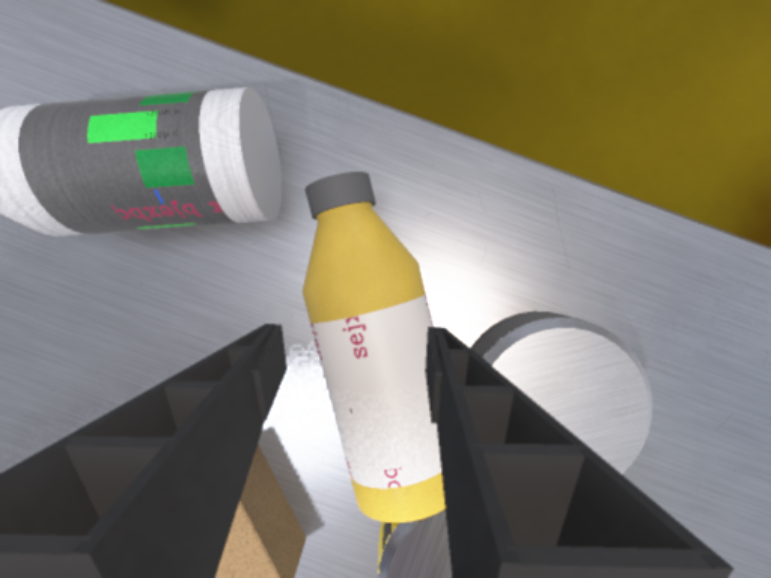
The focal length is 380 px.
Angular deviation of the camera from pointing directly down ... 3 degrees
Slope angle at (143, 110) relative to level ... 30 degrees
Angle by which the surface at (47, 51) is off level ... 0 degrees
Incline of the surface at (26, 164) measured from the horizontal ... 9 degrees
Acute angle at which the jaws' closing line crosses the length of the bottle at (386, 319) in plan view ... 75 degrees
